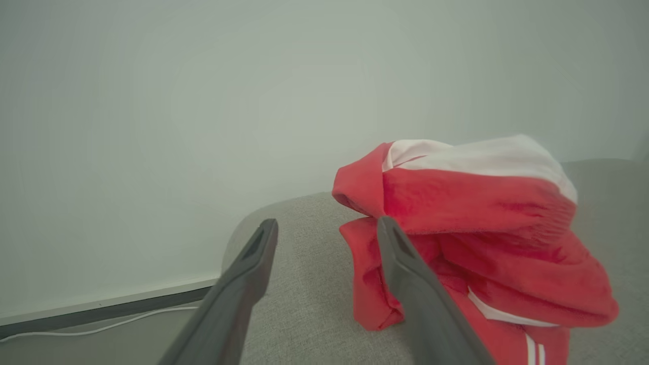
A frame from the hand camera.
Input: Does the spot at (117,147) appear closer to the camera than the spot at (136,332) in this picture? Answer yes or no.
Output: Yes
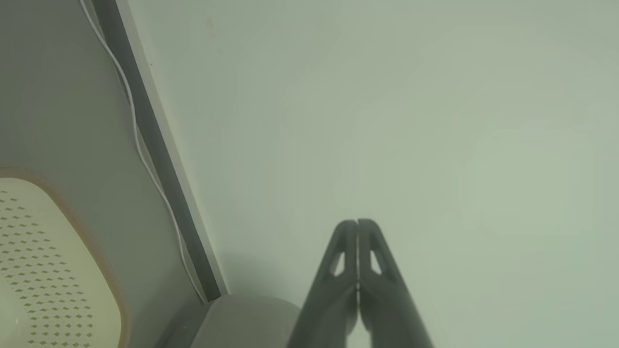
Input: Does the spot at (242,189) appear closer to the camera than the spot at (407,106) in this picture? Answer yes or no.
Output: No
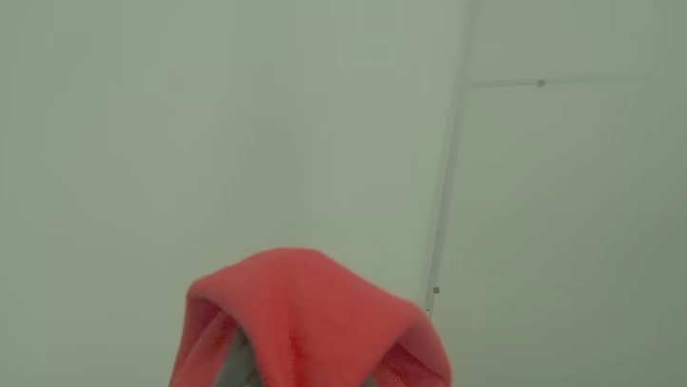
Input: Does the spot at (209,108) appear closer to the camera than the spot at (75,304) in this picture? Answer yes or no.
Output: No
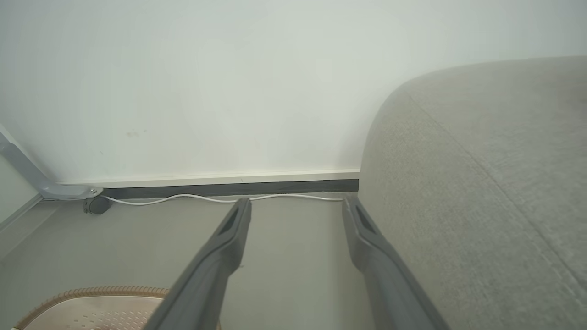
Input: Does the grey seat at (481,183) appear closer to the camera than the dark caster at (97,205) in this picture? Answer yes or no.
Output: Yes
